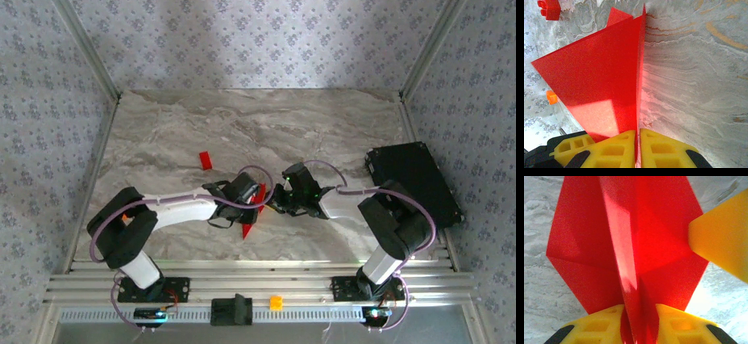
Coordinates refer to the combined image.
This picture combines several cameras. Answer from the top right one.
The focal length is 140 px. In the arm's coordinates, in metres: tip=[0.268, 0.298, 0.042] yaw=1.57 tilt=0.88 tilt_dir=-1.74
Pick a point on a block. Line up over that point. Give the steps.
Block: pixel (548, 8)
Going straight down, the gripper lands at: (662, 121)
Error right in the image ≈ -0.203 m
Error up in the image ≈ 0.112 m
Image right, in the arm's axes = (cos(yaw), sin(yaw)) = (cos(1.57), sin(1.57)) = (0.001, 1.000)
Image up, in the arm's axes = (-sin(yaw), cos(yaw)) = (-1.000, 0.001)
Move = error right × image right + error up × image up = -0.203 × (0.001, 1.000) + 0.112 × (-1.000, 0.001) = (-0.112, -0.203) m
New position = tip + move = (0.268, 0.298) + (-0.112, -0.203) = (0.156, 0.095) m
Distance to move = √((-0.112)² + (-0.203)²) = 0.232 m
Already lined up (within 0.02 m)? 0.232 ≥ 0.02, so no
